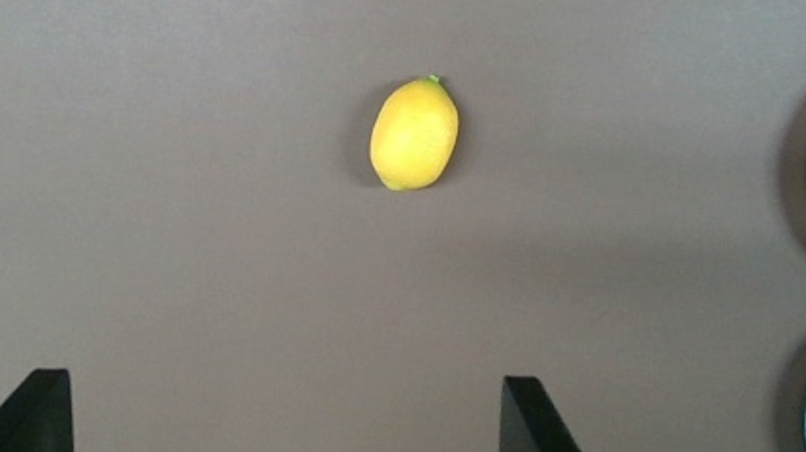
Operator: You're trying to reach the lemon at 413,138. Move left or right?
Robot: Right.
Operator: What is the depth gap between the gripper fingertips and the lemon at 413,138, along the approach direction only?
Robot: Approx. 0.382m.
